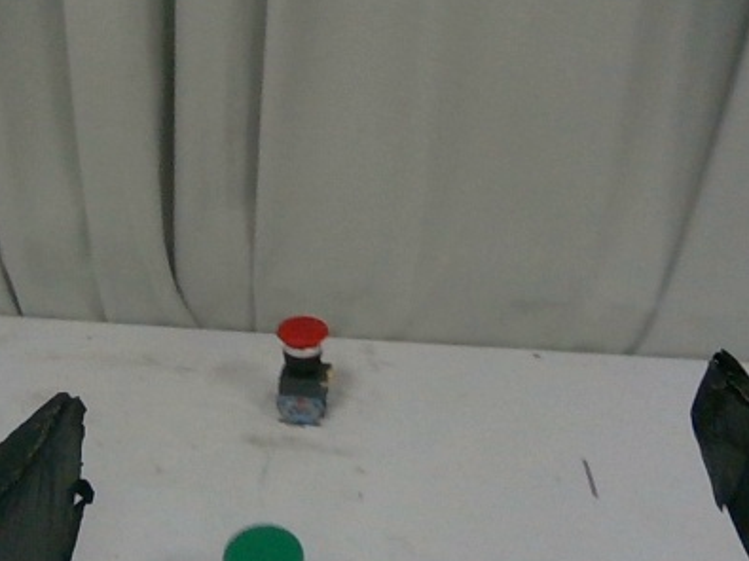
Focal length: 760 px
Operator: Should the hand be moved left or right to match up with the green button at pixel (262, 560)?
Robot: Left.
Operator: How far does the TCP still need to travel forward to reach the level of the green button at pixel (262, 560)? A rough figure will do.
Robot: Approximately 15 centimeters.
